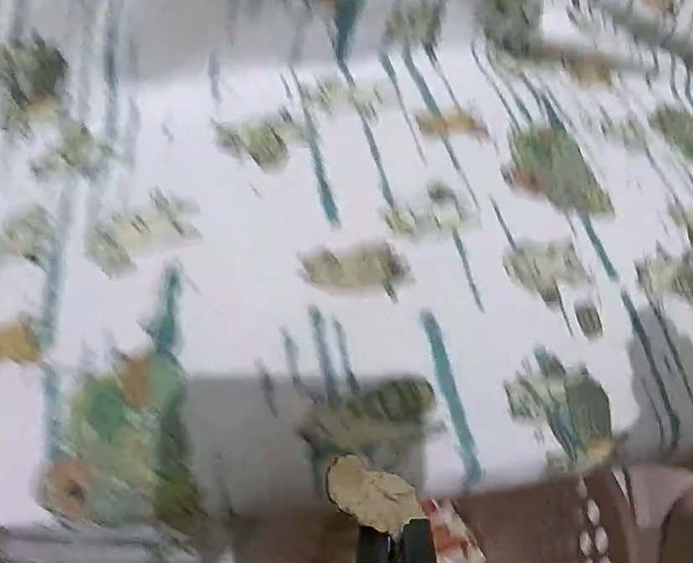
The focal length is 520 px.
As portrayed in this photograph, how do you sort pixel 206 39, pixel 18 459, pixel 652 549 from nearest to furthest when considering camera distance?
pixel 18 459 < pixel 206 39 < pixel 652 549

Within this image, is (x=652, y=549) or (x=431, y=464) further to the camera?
(x=652, y=549)

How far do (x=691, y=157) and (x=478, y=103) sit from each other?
0.171 m

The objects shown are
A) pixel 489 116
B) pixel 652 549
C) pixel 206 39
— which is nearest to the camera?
pixel 206 39

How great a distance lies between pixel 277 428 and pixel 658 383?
173mm

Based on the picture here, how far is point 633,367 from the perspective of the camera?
0.688 feet

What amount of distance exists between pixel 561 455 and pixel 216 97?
0.259 meters

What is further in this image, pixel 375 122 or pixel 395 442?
pixel 375 122

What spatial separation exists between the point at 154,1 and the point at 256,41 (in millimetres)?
67

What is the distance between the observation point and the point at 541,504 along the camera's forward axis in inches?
14.45

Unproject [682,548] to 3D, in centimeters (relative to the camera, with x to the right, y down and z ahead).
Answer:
(36.4, 26.8, 41.4)

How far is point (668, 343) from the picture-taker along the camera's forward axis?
219 mm

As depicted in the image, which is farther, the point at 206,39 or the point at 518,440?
the point at 206,39

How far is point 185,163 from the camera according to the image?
0.251 m

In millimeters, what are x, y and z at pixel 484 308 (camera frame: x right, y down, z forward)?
(59, 11, 218)

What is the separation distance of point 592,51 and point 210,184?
0.286 m

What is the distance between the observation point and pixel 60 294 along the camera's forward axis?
0.205 metres

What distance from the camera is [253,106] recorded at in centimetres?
28.0

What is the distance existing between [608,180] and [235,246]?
0.712ft

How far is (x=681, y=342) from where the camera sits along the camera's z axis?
22.1cm

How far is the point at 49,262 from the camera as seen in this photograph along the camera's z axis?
0.213 metres

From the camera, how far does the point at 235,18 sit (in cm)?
26.0

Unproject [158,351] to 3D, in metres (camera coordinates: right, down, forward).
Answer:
(-0.074, 0.025, 0.193)
